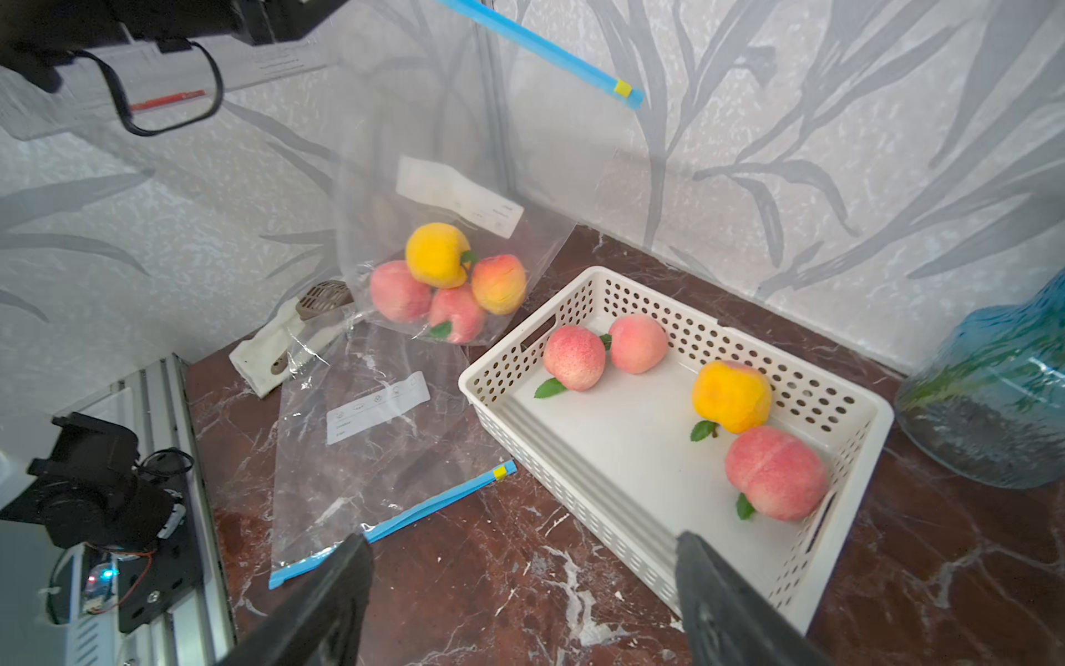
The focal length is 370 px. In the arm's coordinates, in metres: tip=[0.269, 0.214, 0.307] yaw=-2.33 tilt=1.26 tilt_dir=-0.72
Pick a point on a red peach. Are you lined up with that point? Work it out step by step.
Red peach: pixel (574, 352)
Spot straight below the gripper: below the picture
Error right in the picture ~ 0.033 m
Error up in the picture ~ 0.269 m
Picture right, in the arm's axes = (cos(yaw), sin(yaw)) = (cos(-2.33), sin(-2.33)) = (-0.688, -0.725)
Picture up, in the arm's axes = (-sin(yaw), cos(yaw)) = (0.725, -0.688)
Move = error right * picture right + error up * picture up = 0.033 * (-0.688, -0.725) + 0.269 * (0.725, -0.688) = (0.172, -0.209) m
Goal = tip + move = (0.269, 0.214) + (0.172, -0.209) = (0.441, 0.005) m
Length of the move = sqrt(0.172**2 + (-0.209)**2) = 0.271 m
Lined up (within 0.02 m)? 0.271 >= 0.02, so no
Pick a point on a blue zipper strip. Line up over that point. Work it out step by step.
Blue zipper strip: pixel (508, 468)
Spot straight below the gripper: below the picture
Error right in the picture ~ -0.053 m
Error up in the picture ~ 0.174 m
Picture right, in the arm's axes = (cos(yaw), sin(yaw)) = (cos(-2.33), sin(-2.33)) = (-0.688, -0.725)
Picture up, in the arm's axes = (-sin(yaw), cos(yaw)) = (0.725, -0.688)
Move = error right * picture right + error up * picture up = -0.053 * (-0.688, -0.725) + 0.174 * (0.725, -0.688) = (0.163, -0.081) m
Goal = tip + move = (0.269, 0.214) + (0.163, -0.081) = (0.432, 0.133) m
Length of the move = sqrt(0.163**2 + (-0.081)**2) = 0.182 m
Lined up already (within 0.02 m)? 0.182 >= 0.02, so no
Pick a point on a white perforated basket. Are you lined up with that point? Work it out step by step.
White perforated basket: pixel (604, 445)
Spot straight below the gripper: below the picture
Error right in the picture ~ 0.059 m
Error up in the picture ~ 0.194 m
Picture right, in the arm's axes = (cos(yaw), sin(yaw)) = (cos(-2.33), sin(-2.33)) = (-0.688, -0.725)
Picture up, in the arm's axes = (-sin(yaw), cos(yaw)) = (0.725, -0.688)
Move = error right * picture right + error up * picture up = 0.059 * (-0.688, -0.725) + 0.194 * (0.725, -0.688) = (0.100, -0.176) m
Goal = tip + move = (0.269, 0.214) + (0.100, -0.176) = (0.369, 0.038) m
Length of the move = sqrt(0.100**2 + (-0.176)**2) = 0.202 m
Lined up (within 0.02 m)? 0.202 >= 0.02, so no
